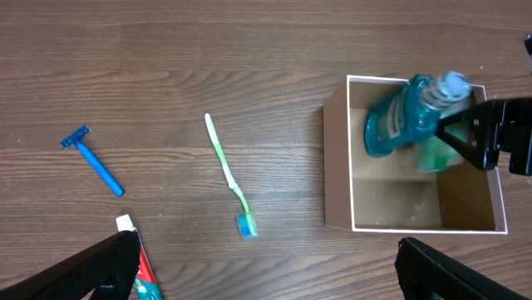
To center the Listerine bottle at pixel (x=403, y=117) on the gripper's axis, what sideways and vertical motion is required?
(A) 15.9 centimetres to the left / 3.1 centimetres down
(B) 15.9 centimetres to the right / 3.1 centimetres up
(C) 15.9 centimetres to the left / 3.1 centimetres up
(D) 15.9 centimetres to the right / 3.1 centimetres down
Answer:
D
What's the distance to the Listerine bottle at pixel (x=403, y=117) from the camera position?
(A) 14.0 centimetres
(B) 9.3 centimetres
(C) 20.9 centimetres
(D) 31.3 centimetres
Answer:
D
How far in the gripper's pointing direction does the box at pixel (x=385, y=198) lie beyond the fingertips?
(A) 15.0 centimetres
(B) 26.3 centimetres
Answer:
B
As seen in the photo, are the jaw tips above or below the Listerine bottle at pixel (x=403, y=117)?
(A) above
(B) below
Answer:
B
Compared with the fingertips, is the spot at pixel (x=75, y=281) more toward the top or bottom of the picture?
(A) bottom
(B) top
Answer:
A
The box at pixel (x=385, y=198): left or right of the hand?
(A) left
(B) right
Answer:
B
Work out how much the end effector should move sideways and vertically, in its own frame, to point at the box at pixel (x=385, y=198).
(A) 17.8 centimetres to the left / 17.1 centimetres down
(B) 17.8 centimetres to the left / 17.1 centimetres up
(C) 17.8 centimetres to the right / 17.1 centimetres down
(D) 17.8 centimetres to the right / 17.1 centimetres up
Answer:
C
